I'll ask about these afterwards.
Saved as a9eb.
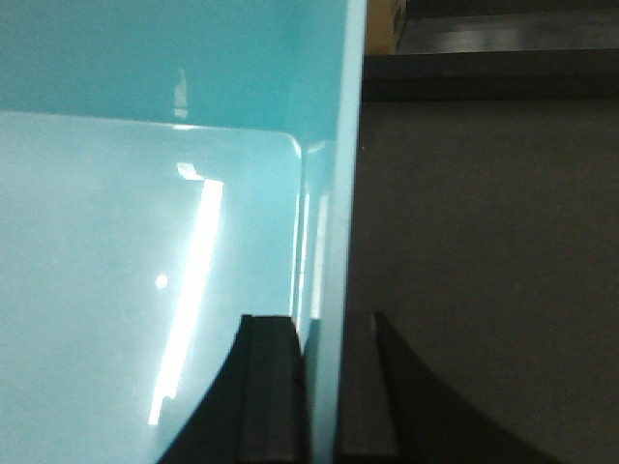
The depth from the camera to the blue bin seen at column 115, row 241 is 20cm.
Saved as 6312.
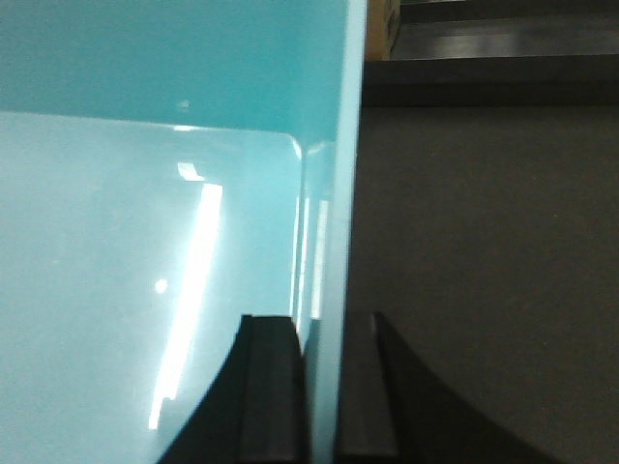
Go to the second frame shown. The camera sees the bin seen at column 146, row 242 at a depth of 21cm.
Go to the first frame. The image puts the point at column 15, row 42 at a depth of 19cm.
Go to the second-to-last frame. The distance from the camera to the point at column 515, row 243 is 57cm.
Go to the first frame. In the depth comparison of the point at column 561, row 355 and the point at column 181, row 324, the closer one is the point at column 181, row 324.
